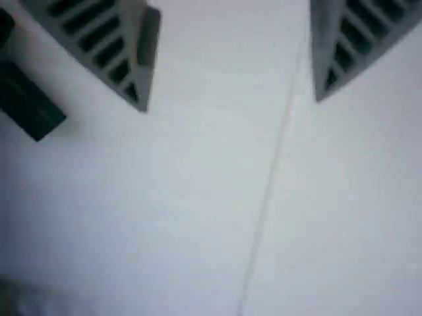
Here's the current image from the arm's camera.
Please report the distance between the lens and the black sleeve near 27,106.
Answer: 24.3 centimetres
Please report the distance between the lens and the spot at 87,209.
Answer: 25.2 centimetres
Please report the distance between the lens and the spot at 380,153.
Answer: 30.7 centimetres
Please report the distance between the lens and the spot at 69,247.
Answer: 23.9 centimetres
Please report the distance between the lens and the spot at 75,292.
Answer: 22.8 centimetres
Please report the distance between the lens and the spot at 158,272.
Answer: 24.0 centimetres
